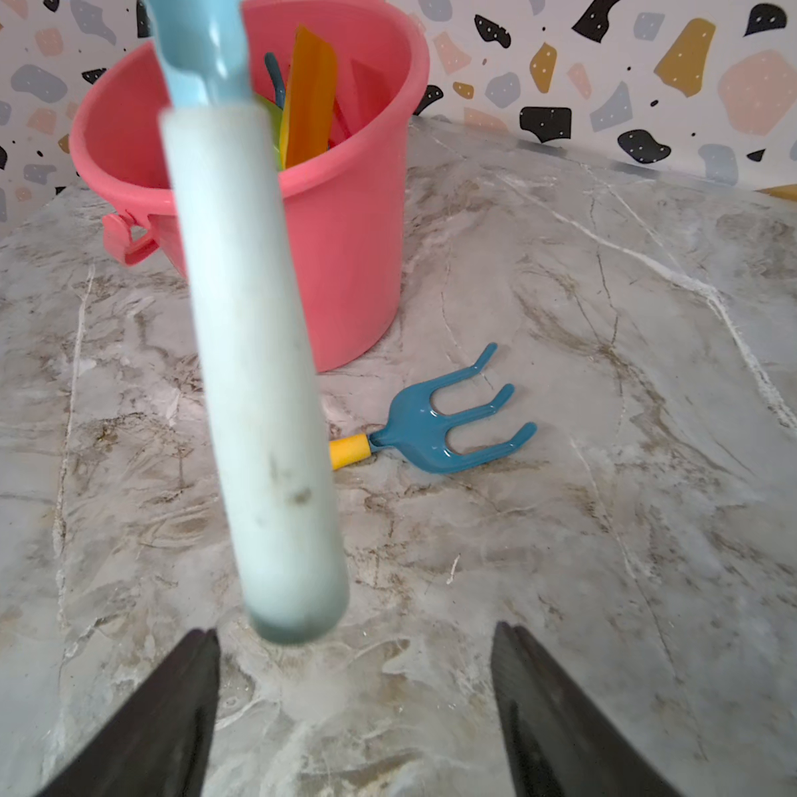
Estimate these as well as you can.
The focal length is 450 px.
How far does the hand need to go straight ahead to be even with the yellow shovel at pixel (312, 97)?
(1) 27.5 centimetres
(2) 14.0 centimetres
1

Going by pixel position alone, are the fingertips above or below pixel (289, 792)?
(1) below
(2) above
2

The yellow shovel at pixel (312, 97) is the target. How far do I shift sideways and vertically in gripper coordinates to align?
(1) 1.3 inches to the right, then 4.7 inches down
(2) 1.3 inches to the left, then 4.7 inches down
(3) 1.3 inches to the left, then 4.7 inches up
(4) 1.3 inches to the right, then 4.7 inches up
3

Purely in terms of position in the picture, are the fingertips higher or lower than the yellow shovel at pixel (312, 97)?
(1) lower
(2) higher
1

